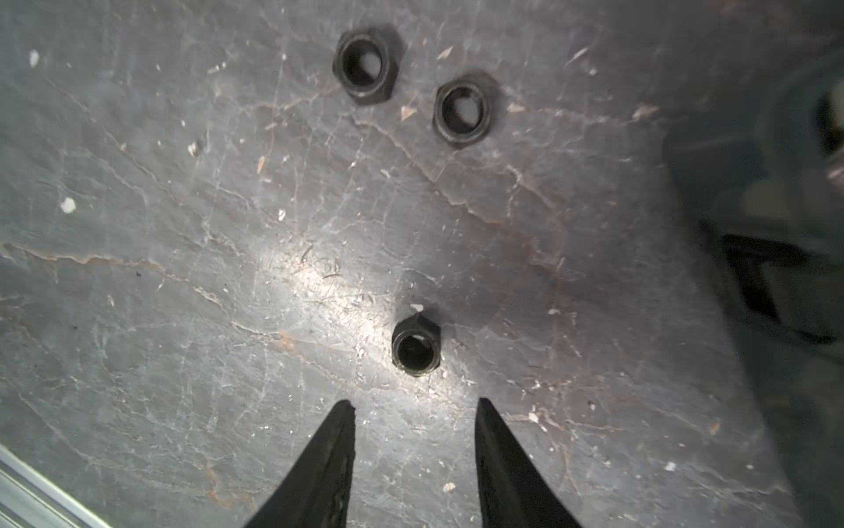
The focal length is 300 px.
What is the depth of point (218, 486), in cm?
16.1
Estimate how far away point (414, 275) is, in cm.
12.9
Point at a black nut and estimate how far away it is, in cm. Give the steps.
Pixel: (417, 356)
Opposite edges: (392, 345), (440, 344)
Size in the image = sqrt((440 - 392)^2 + (345 - 344)^2) = 48 px
Actual size: about 2.0 cm
Depth = focal length * actual size / size in the image = 300 * 2.0 / 48 = 12.5 cm
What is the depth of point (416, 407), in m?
0.141
